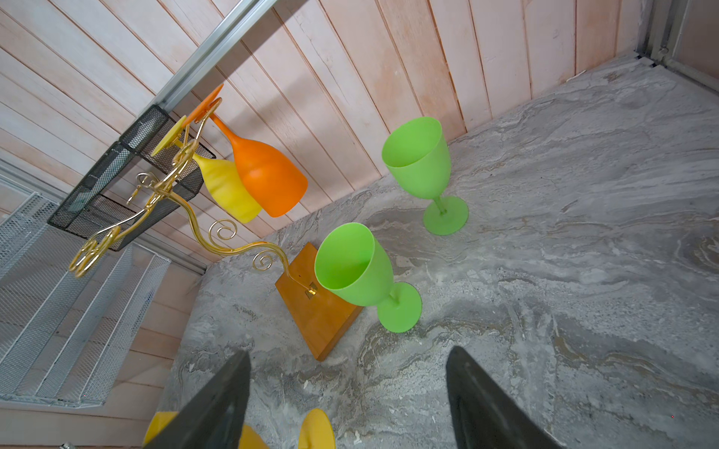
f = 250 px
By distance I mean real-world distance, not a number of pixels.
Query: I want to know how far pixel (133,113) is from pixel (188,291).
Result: Around 53.5 cm, point to point.
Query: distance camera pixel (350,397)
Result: Maybe 37.4 cm.
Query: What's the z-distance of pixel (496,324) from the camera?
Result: 31.8 cm.
